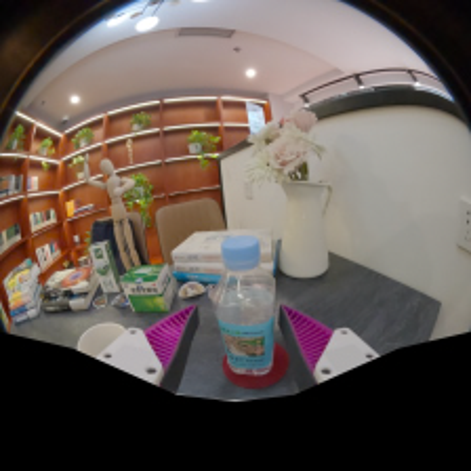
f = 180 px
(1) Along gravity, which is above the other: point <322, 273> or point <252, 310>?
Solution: point <252, 310>
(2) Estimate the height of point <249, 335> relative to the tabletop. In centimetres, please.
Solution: about 10 centimetres
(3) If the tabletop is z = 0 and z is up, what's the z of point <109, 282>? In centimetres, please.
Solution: about 3 centimetres
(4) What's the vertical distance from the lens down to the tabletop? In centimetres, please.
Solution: about 22 centimetres
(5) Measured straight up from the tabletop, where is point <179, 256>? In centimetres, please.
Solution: about 7 centimetres
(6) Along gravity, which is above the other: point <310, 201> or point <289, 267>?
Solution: point <310, 201>
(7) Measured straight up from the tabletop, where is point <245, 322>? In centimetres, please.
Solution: about 12 centimetres
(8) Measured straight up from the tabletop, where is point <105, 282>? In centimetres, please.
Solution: about 4 centimetres
